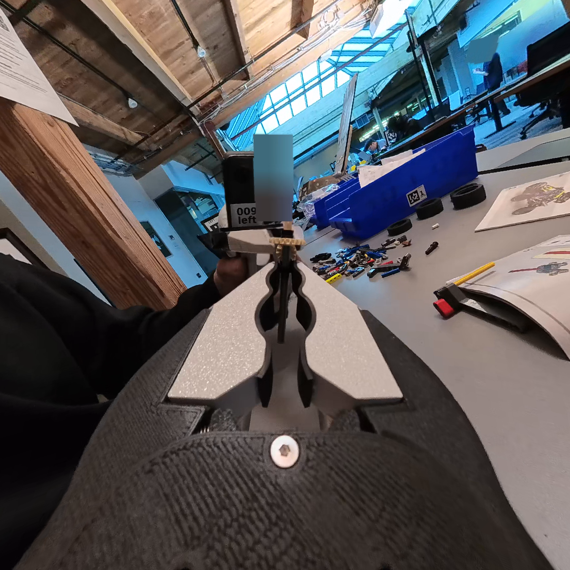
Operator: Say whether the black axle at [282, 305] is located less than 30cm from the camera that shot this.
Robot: Yes
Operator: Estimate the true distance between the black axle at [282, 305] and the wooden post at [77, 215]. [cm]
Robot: Approximately 90.2cm
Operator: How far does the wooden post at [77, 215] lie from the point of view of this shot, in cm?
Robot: Approximately 73.8cm
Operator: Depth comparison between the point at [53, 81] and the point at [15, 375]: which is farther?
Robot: The point at [53, 81]
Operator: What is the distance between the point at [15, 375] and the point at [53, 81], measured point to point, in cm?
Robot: Approximately 436.4cm
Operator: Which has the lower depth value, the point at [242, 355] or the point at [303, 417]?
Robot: The point at [242, 355]
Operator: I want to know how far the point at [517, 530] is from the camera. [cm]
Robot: Approximately 4.3cm
